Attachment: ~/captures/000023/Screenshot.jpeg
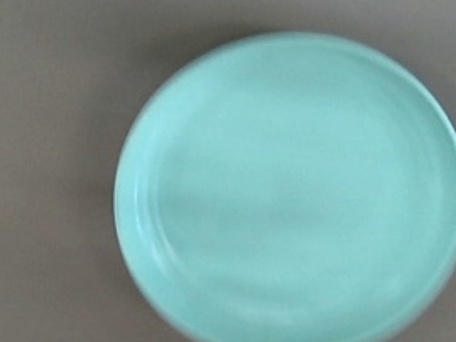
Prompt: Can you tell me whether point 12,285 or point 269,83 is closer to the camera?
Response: point 269,83

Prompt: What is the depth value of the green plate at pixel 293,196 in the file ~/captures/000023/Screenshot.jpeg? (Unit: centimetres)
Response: approximately 38.7 centimetres

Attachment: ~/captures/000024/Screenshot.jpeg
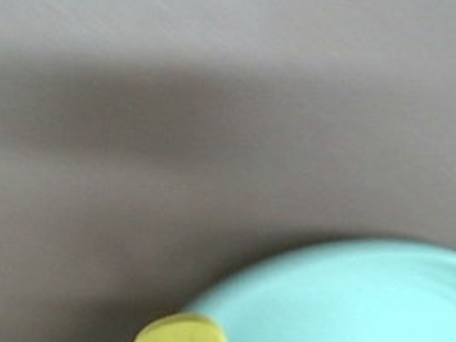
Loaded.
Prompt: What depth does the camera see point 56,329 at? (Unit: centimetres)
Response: approximately 25.4 centimetres

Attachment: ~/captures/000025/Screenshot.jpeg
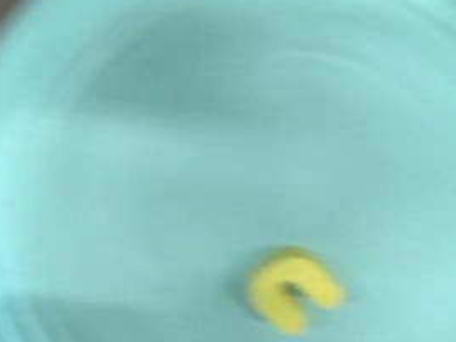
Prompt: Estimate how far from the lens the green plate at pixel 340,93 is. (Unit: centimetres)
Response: approximately 18.9 centimetres

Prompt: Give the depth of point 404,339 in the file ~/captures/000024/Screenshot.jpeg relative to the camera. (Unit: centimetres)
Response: approximately 26.2 centimetres

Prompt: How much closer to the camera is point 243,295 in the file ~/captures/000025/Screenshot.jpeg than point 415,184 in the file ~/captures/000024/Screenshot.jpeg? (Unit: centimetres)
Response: 4.6 centimetres

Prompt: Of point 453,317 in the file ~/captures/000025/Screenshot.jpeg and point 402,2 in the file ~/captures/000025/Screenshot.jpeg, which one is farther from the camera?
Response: point 453,317 in the file ~/captures/000025/Screenshot.jpeg

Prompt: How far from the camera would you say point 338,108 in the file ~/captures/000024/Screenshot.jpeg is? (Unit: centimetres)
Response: approximately 24.6 centimetres

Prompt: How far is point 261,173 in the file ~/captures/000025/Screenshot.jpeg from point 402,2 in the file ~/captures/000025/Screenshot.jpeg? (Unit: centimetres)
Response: approximately 6.1 centimetres

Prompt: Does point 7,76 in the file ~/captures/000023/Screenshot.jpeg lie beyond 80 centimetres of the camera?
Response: nope

